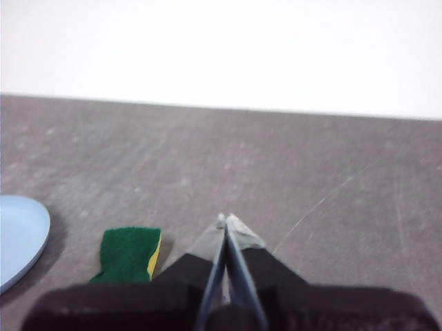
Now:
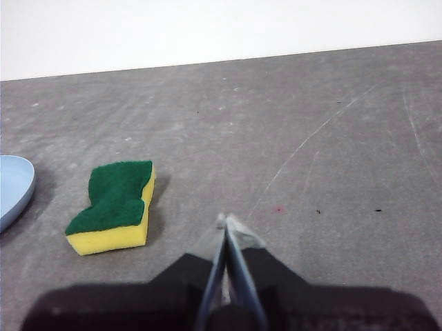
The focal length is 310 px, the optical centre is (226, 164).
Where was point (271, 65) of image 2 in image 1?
[277, 122]
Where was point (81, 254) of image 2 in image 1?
hidden
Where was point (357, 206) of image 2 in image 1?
hidden
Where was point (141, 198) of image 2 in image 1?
[147, 269]
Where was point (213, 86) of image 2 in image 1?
[221, 138]
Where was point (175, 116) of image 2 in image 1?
[183, 169]
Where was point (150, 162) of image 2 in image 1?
[158, 230]
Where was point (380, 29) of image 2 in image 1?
[382, 102]
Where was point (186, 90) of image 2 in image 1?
[195, 139]
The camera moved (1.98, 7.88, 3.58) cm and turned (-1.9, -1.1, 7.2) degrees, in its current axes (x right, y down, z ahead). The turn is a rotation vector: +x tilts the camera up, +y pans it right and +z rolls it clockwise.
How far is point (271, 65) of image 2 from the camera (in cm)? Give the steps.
Match in image 1: (277, 122)
Lens distortion: small
Without the rotation = (277, 122) rotated by (1.9, 1.1, -7.2) degrees = (277, 105)
Disparity in y = 105 − 65 = 40 px
Pixels from centre = 105 − 164 = -59 px
Depth = (focal length × move down − pixels from centre × move ahead) / disparity = (310 × 7.88 − (-59) × 3.58) / 40 = (2442.8 − (-211.22)) / 40 = 2654.02 / 40 = 66.4 cm
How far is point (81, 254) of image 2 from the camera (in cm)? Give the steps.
Match in image 1: hidden, so can't triangulate
Estimated depth ≈ 27.7 cm
